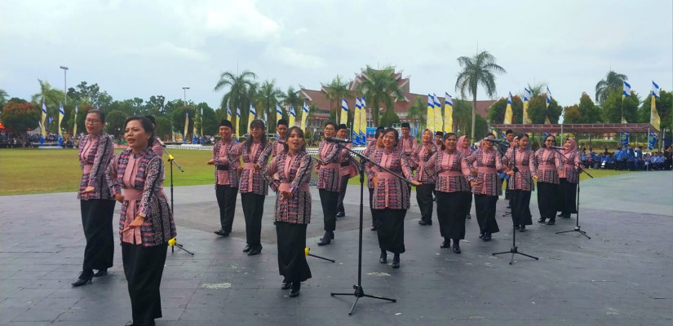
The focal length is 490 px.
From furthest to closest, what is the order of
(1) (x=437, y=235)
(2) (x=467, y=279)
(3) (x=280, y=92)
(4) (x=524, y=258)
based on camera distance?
(3) (x=280, y=92) > (1) (x=437, y=235) > (4) (x=524, y=258) > (2) (x=467, y=279)

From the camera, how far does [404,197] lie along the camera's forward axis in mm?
5969

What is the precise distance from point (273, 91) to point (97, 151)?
49.5 m

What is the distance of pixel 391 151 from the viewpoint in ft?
20.4

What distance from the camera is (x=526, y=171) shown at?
8789 millimetres

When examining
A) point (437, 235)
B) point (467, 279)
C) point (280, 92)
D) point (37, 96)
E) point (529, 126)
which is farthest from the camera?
point (37, 96)

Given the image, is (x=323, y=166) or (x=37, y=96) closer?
(x=323, y=166)

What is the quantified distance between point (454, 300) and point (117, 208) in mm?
7888

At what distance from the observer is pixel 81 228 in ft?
26.5

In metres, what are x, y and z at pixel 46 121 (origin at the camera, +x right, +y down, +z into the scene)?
(-36.47, -5.19, 61.41)

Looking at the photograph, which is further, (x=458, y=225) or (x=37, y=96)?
(x=37, y=96)

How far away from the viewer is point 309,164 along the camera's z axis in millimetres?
5035

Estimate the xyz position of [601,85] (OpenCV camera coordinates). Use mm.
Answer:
(27543, -8009, 50656)

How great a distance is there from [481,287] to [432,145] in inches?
171

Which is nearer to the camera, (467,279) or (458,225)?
(467,279)

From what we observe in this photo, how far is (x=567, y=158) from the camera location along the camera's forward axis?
9.59 m

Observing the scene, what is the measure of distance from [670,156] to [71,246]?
30288mm

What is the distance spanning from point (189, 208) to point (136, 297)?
6870mm

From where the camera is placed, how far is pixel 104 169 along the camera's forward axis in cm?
516

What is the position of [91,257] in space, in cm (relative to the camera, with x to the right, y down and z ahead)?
(-260, 101, 518)

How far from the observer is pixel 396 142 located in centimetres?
616

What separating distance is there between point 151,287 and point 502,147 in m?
5.93

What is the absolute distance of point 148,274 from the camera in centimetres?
397
